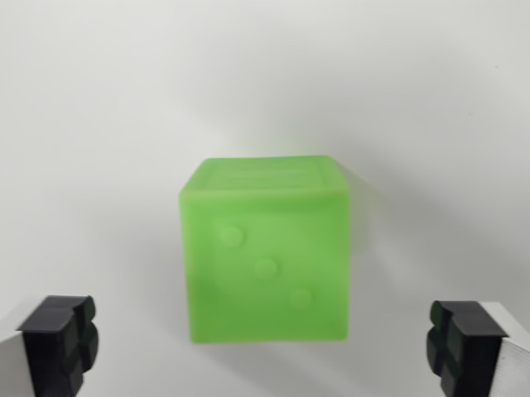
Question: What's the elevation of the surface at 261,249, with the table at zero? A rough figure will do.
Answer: It's 5 cm up.

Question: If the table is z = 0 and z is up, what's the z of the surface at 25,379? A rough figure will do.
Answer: Its height is 9 cm.

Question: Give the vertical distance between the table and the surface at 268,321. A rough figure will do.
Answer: It's 5 cm up.

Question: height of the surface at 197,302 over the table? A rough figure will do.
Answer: Its height is 5 cm.

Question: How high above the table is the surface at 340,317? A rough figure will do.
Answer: Its height is 5 cm.

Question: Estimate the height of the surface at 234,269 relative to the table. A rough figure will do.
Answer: Its height is 5 cm.

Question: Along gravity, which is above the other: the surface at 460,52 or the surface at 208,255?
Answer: It's the surface at 208,255.

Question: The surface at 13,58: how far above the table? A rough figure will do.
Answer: It's 0 cm up.

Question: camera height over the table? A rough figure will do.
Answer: The camera is at 17 cm.

